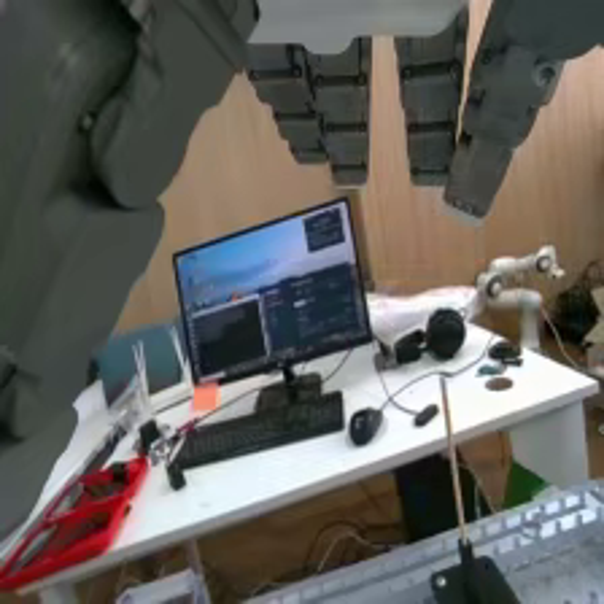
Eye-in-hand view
Figure out the length of the monitor at x=276, y=289. Report lengths in millimetres. Answer in JSON. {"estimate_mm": 534}
Tell me which of the monitor at x=276, y=289 and the desk at x=297, y=465 is more distant from the lens. Answer in JSON. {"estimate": "monitor"}
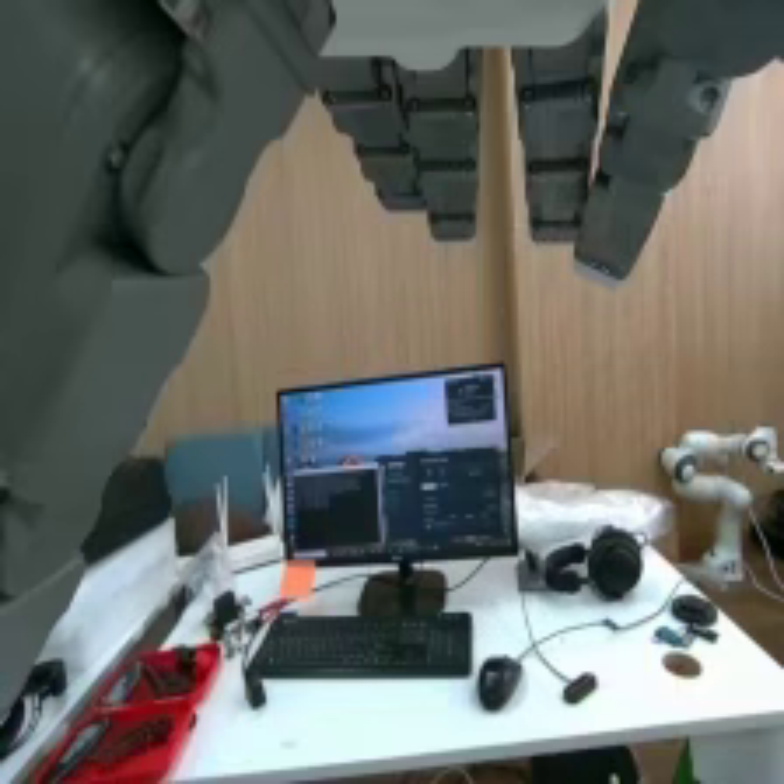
Tell me which of the monitor at x=397, y=477 and the white desk at x=369, y=722 is more distant from the lens. Answer in JSON. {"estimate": "monitor"}
